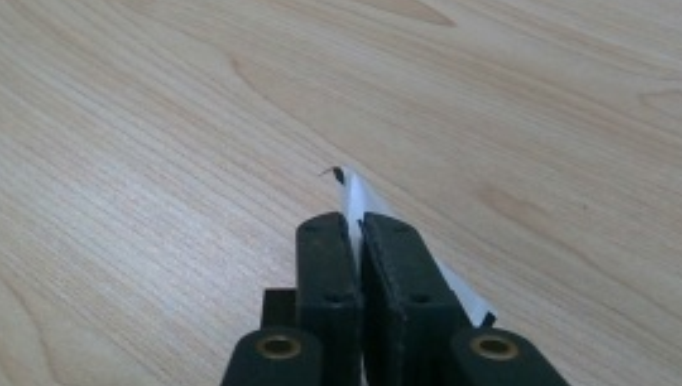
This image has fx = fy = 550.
I'd like the distance from the camera to the table at x=579, y=134. Use centimetres. Leave out the unit.
Answer:
17.4
What's the camera's distance to pixel x=458, y=359 (centimetres)? Leave out the unit.
Answer:
6.9
